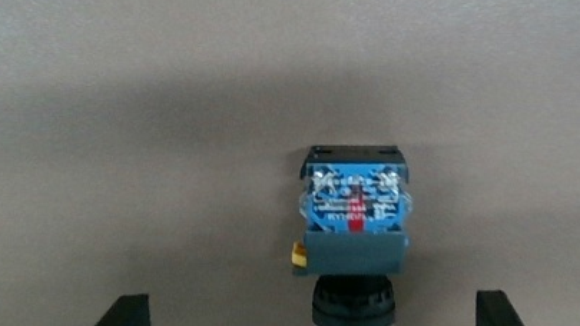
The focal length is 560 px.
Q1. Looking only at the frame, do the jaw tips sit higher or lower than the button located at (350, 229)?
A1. lower

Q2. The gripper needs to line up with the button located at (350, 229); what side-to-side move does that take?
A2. 11 millimeters right

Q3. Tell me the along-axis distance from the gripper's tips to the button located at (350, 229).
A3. 18 millimeters

